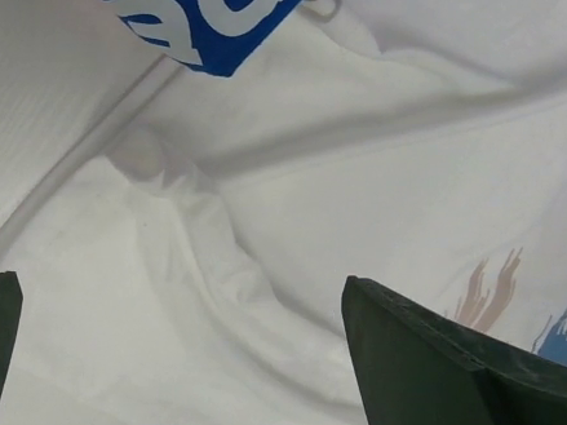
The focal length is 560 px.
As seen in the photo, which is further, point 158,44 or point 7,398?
point 7,398

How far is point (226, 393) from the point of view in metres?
0.294

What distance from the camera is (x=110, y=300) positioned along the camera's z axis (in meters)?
0.246

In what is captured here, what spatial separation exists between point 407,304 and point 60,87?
154 millimetres

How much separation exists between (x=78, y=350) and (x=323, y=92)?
0.164 metres

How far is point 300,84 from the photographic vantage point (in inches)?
9.79

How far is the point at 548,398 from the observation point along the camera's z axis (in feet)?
0.237

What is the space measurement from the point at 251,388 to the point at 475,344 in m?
0.217

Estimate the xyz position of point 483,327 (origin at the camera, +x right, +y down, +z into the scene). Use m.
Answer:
(0.117, 0.069, 0.356)

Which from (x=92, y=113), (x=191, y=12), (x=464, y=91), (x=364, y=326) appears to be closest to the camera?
(x=364, y=326)

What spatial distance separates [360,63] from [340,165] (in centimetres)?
4.7

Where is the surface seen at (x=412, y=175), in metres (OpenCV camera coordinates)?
(0.063, -0.019, 0.292)

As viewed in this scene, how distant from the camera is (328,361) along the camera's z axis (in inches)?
12.41

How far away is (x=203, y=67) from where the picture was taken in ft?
0.570

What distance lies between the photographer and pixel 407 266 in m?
0.313

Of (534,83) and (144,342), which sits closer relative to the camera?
(144,342)

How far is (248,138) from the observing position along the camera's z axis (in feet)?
0.810

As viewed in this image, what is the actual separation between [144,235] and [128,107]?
57mm

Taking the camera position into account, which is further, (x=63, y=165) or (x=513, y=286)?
(x=513, y=286)

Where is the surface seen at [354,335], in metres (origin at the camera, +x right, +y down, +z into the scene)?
(0.017, 0.031, 0.145)

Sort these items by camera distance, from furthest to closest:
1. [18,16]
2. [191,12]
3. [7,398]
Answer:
[7,398]
[18,16]
[191,12]

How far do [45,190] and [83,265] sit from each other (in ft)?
0.126

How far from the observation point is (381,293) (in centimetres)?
13.2
